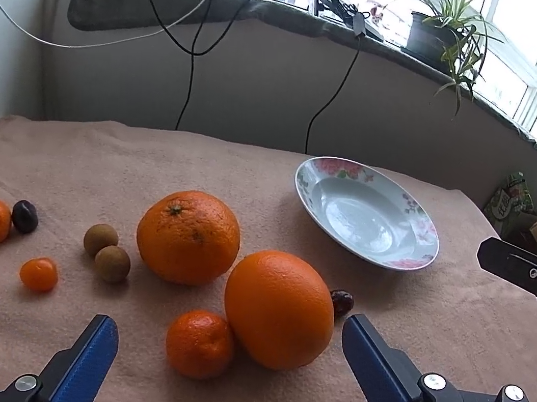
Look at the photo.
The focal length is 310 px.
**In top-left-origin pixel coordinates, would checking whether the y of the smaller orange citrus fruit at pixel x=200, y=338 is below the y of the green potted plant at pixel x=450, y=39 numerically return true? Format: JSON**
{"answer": "no"}

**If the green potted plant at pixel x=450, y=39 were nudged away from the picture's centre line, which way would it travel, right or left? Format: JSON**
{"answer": "right"}

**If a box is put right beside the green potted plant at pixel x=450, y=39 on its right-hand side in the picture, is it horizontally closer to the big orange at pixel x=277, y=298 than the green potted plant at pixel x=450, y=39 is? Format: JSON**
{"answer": "no"}

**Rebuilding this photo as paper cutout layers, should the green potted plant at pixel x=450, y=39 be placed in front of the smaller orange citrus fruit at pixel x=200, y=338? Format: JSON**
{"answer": "no"}

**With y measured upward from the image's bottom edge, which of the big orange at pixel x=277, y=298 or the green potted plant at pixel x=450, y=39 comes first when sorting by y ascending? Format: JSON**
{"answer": "the big orange"}

